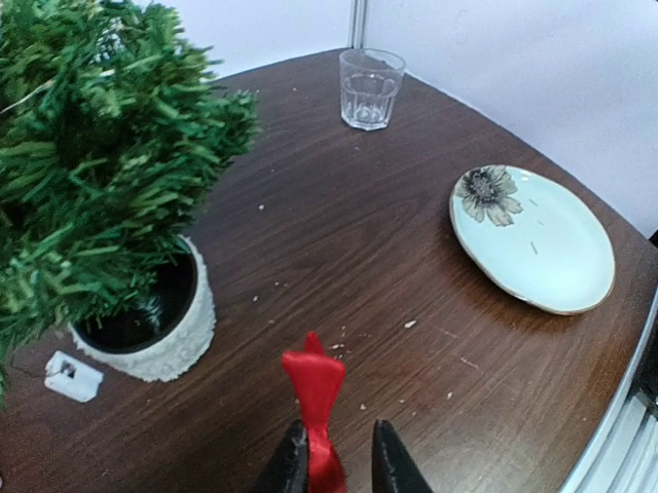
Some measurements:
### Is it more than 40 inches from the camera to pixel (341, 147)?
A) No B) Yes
A)

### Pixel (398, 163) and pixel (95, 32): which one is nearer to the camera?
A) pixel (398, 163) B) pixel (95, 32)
B)

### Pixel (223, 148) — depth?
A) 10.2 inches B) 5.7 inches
B)

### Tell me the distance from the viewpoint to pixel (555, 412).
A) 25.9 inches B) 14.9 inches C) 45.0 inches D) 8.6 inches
D)

